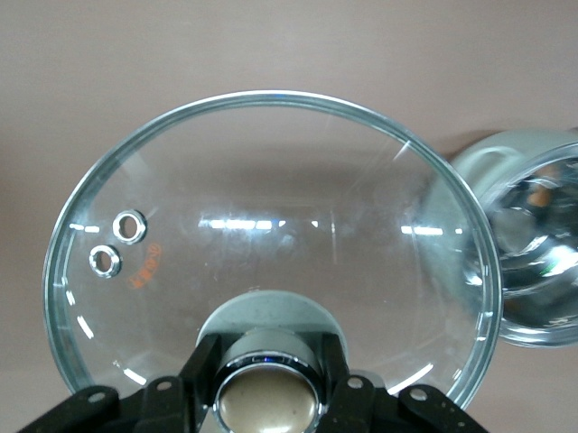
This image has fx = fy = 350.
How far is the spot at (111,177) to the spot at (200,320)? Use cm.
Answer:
9.6
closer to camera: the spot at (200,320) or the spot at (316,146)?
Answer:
spot at (200,320)
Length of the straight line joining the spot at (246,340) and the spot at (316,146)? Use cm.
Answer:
29.4
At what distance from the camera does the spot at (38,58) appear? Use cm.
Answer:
42.4
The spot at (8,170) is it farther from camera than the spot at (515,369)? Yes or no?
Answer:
no
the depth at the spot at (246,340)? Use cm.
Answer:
14.6
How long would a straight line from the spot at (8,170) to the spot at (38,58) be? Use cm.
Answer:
15.5
